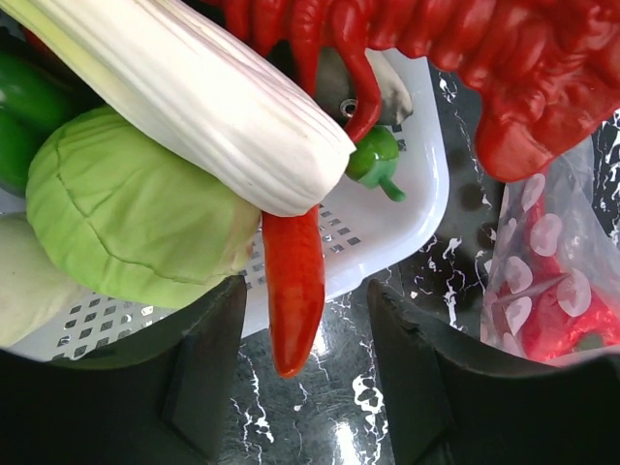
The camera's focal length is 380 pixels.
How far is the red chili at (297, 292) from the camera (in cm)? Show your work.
Physical size: about 2.3 cm
Edge pixels: (268, 295), (324, 290)
Size in pixels = sqrt((324 - 268)^2 + (295 - 290)^2) = 56 px
Depth = focal length * physical size / size in pixels = 380 * 2.3 / 56 = 15.6 cm
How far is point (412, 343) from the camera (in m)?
0.083
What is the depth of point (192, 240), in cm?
14.7
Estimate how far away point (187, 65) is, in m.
0.113
